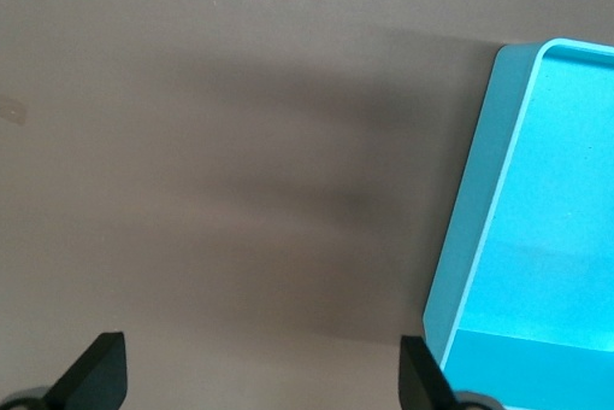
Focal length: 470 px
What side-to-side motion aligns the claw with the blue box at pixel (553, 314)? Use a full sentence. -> The sideways correction needed to align the end effector with the blue box at pixel (553, 314) is 28.9 centimeters right.
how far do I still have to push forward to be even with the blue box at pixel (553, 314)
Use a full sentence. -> For the fingertips to be even with the blue box at pixel (553, 314), the arm must advance 31.9 centimeters.
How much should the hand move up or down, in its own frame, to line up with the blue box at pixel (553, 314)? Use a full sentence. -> The TCP, moving up or down in the gripper frame to center on the blue box at pixel (553, 314), needs to go 12.5 centimeters down.
